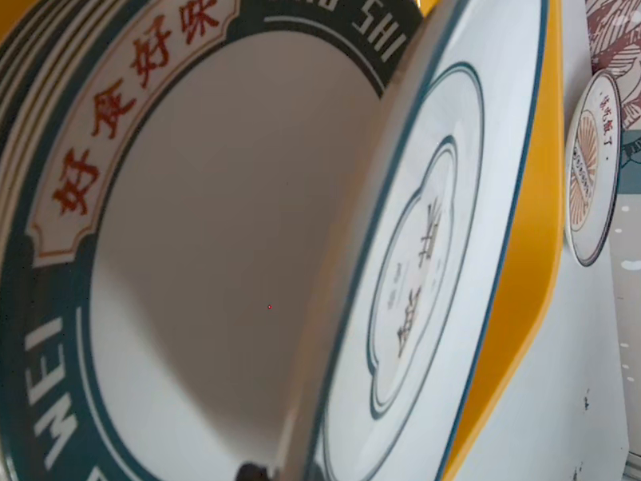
Q1. In terms of distance to the camera, which is greater: the spot at x=340, y=96 or the spot at x=286, y=51?
A1. The spot at x=340, y=96

Q2. What depth does the camera see the spot at x=623, y=429 at? A rough figure will do.
A2. About 92 centimetres

Q3. In this picture, how far from the camera is the spot at x=66, y=478? A rough figure will do.
A3. About 11 centimetres

